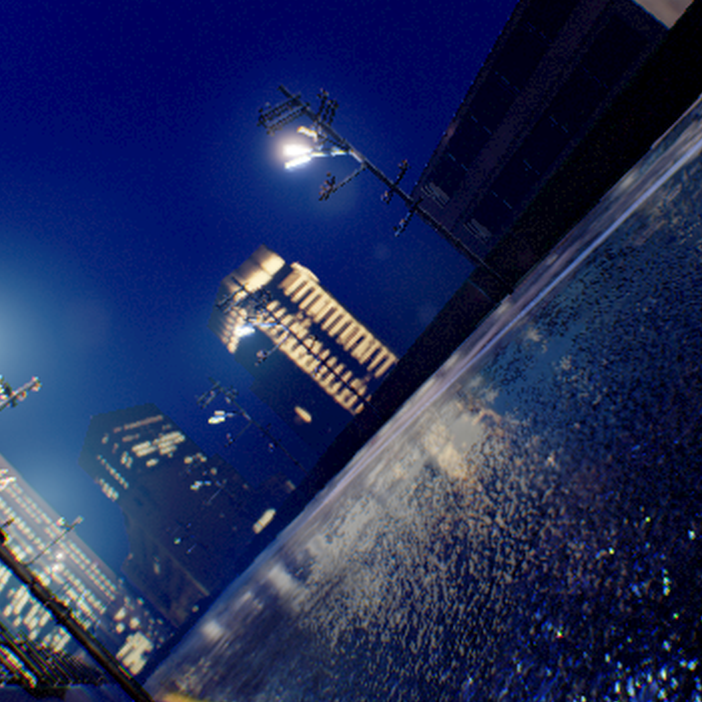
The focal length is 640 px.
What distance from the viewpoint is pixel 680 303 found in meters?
2.29

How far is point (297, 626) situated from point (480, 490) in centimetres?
236

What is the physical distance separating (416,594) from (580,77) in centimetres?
2677

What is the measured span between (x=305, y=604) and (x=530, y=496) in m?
3.48

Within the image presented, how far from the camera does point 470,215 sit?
3274 centimetres

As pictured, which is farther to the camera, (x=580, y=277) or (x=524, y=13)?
(x=524, y=13)

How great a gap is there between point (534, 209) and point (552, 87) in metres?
11.2

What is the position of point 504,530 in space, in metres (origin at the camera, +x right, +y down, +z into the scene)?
(0.52, 0.58, 2.16)

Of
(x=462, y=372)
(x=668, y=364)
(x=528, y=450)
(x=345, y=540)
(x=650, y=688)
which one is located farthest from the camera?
(x=462, y=372)

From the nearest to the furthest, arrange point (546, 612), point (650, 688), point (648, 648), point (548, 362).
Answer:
1. point (650, 688)
2. point (648, 648)
3. point (546, 612)
4. point (548, 362)

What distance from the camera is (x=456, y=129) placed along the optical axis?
97.2 ft

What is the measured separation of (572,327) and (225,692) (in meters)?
3.88

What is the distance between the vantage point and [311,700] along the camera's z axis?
108 inches

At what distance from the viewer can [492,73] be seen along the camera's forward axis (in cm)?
2698

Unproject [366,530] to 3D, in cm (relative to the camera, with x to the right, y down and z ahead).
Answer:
(16, 143, 547)

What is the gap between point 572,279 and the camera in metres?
6.35

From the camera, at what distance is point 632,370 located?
221cm

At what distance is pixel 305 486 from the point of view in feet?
143

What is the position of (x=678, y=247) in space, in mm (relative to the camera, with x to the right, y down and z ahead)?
(1651, -525, 3051)

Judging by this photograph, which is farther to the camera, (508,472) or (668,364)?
(508,472)

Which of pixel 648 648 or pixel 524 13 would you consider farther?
pixel 524 13

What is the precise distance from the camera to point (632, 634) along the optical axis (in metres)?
1.11

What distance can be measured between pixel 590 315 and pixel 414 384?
75.7 ft
